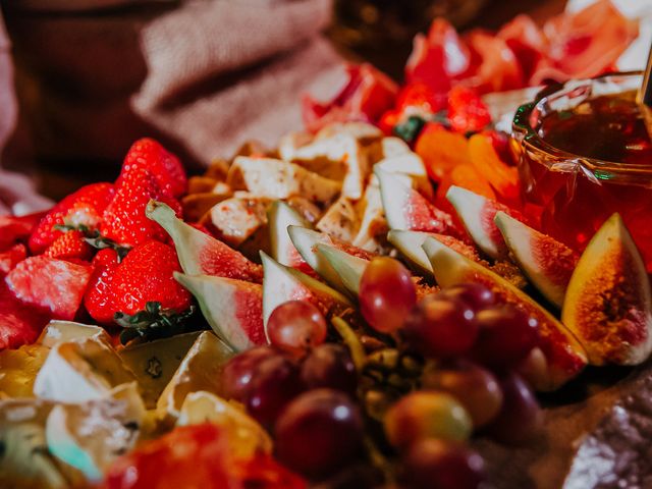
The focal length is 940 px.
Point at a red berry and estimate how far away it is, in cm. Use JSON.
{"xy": [50, 284], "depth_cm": 30.9}
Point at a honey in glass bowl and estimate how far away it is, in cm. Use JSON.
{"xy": [588, 159], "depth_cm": 30.1}
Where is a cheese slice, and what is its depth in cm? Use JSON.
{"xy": [279, 179], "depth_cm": 35.2}
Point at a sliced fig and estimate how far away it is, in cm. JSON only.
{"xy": [548, 326], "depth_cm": 27.7}
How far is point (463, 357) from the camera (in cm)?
23.8
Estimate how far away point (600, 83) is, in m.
0.366
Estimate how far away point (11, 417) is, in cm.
25.0
